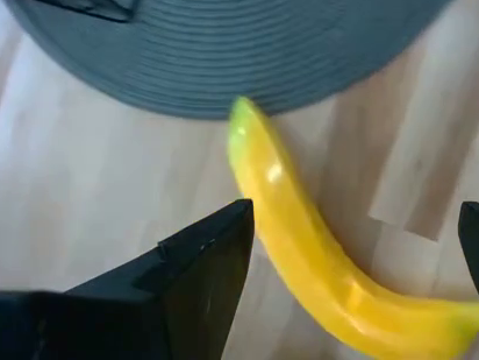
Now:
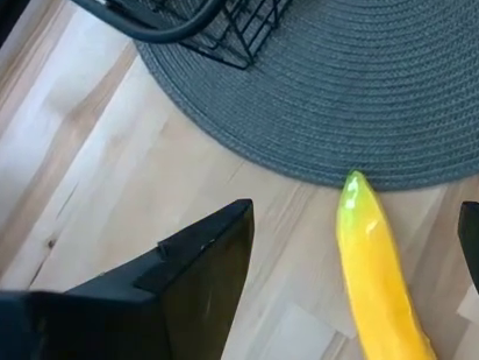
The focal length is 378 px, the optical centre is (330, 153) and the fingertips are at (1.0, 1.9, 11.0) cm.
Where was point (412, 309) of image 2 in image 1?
[325, 227]
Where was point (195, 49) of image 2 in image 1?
[76, 10]
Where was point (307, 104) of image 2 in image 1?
[192, 44]
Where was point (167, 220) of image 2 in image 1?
[84, 185]
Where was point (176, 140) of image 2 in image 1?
[76, 105]
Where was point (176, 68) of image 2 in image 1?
[61, 34]
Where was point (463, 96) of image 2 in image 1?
[337, 3]
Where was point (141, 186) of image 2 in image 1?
[53, 158]
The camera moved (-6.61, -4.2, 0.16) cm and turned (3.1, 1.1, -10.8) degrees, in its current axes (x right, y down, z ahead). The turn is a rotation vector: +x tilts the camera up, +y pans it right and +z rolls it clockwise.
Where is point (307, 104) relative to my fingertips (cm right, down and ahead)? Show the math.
Match in image 1: (192, 44)
Lens distortion: small
Without the rotation = (192, 44) rotated by (-3.1, -1.1, 10.8) degrees = (207, 41)
Disparity in x = 207 − 307 = -100 px
Pixels from centre = 207 − 330 = -123 px
Depth = (focal length × move right − pixels from centre × move ahead) / disparity = (378 × (-6.61) − (-123) × 0.16) / (-100) = (-2498.58 − (-19.68)) / (-100) = -2478.9 / (-100) = 24.8 cm
Right of the camera = (x − centre x) × depth / focal length = (307 − 330) × 24.8 / 378 = -1.5 cm
Down from the camera = (y − centre y) × depth / focal length = (104 − 153) × 24.8 / 378 = -3.2 cm
Offset = (right, down, depth) − fingertips = (-1.5, -3.2, 24.8) − (1.0, 1.9, 11.0) = (-2.5, -5.1, 13.8) cm
Between the fingers? no
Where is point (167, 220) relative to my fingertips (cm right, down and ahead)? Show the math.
Match in image 1: (84, 185)
Lens distortion: small
Without the rotation = (84, 185) rotated by (-3.1, -1.1, 10.8) degrees = (69, 158)
Disparity in x = 69 − 167 = -98 px
Pixels from centre = 69 − 330 = -261 px
Depth = (focal length × move right − pixels from centre × move ahead) / disparity = (378 × (-6.61) − (-261) × 0.16) / (-98) = (-2498.58 − (-41.76)) / (-98) = -2456.82 / (-98) = 25.1 cm
Right of the camera = (x − centre x) × depth / focal length = (167 − 330) × 25.1 / 378 = -10.8 cm
Down from the camera = (y − centre y) × depth / focal length = (220 − 153) × 25.1 / 378 = 4.4 cm
Offset = (right, down, depth) − fingertips = (-10.8, 4.4, 25.1) − (1.0, 1.9, 11.0) = (-11.8, 2.5, 14.1) cm
Between the fingers? no
